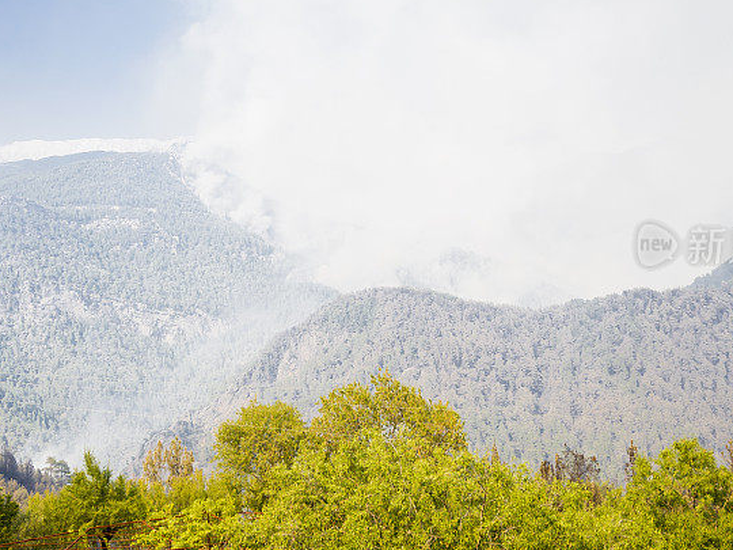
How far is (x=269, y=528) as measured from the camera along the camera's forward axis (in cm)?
1819

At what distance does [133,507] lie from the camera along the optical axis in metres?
41.7

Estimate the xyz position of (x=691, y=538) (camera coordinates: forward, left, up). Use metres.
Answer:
(24.86, -14.14, -11.59)

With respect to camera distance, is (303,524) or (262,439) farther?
(262,439)

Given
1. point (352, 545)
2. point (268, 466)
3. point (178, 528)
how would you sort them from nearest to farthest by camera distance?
1. point (352, 545)
2. point (178, 528)
3. point (268, 466)

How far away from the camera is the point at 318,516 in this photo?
1858 centimetres

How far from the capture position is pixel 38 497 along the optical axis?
4773cm

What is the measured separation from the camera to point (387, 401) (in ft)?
145

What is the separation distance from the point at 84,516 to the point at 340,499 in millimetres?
28937

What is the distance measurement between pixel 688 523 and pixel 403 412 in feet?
70.6

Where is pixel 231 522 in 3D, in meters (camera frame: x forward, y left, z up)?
(19.94, 4.47, -8.38)

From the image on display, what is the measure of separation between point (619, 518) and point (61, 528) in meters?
37.1

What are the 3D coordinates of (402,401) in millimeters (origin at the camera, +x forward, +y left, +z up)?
(44566, -2840, -9952)

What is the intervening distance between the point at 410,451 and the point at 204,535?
10484 millimetres

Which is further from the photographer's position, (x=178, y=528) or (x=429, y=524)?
(x=178, y=528)

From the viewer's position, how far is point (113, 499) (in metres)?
42.8

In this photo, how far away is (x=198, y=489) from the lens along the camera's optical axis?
48.1m

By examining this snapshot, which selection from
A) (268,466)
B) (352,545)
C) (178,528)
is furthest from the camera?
(268,466)

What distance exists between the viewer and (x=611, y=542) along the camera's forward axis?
17297 mm

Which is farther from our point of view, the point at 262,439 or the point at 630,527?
the point at 262,439

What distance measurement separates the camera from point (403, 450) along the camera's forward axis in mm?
20845

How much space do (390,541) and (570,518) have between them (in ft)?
19.7

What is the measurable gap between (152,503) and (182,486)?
588 cm
